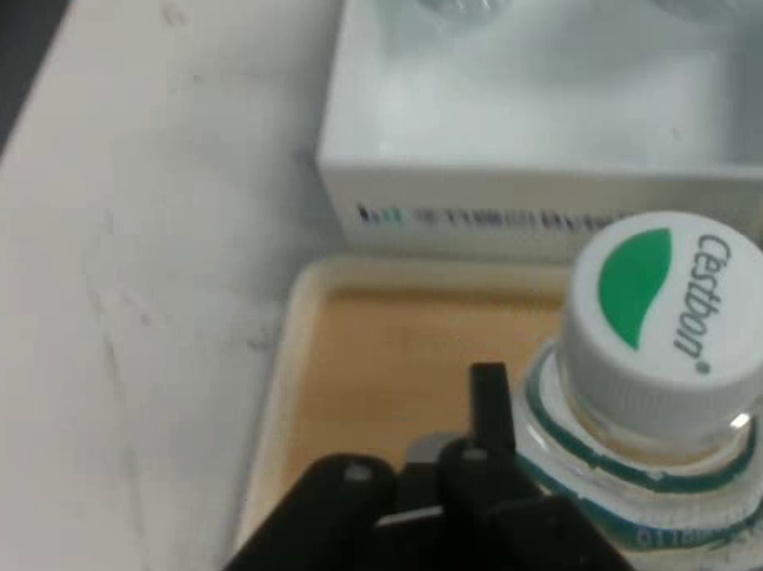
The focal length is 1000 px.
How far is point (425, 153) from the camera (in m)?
0.481
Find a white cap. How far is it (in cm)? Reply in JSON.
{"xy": [672, 333], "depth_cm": 14.6}
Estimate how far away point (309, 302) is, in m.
0.441
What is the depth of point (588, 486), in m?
0.158
